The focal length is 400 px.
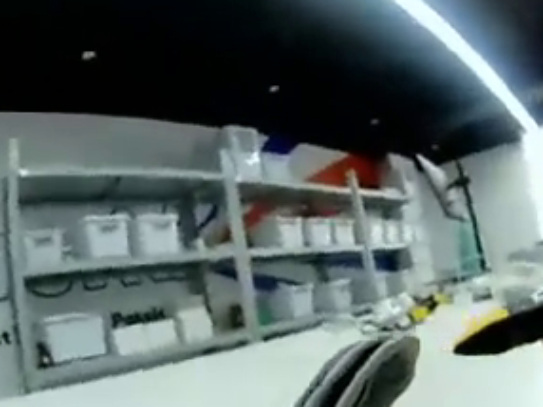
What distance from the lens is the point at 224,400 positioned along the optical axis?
586mm

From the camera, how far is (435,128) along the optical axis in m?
5.092

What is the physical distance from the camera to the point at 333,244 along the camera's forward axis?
3.654 meters

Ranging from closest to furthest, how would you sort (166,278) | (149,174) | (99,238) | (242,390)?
(242,390) < (99,238) < (149,174) < (166,278)

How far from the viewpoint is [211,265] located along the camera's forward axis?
11.056 feet

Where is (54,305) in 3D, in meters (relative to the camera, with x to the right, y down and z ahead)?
(-1.495, 0.626, 2.409)

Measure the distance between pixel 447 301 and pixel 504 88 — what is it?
356.3cm

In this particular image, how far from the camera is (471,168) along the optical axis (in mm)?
5954

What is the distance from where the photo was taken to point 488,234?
5591 mm

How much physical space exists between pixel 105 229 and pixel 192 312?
94.2 cm

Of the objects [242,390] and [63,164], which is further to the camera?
[63,164]

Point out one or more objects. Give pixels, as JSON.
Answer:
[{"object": "towel", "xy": [335, 390]}]

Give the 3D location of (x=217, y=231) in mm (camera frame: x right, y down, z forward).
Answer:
(-474, 236, 3522)

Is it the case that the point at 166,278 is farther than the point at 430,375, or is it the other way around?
the point at 166,278

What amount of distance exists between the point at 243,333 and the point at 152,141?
183.4cm

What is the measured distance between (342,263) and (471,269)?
2.542 metres

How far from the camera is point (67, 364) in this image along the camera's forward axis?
1.977 metres

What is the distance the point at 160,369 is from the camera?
3.282 ft
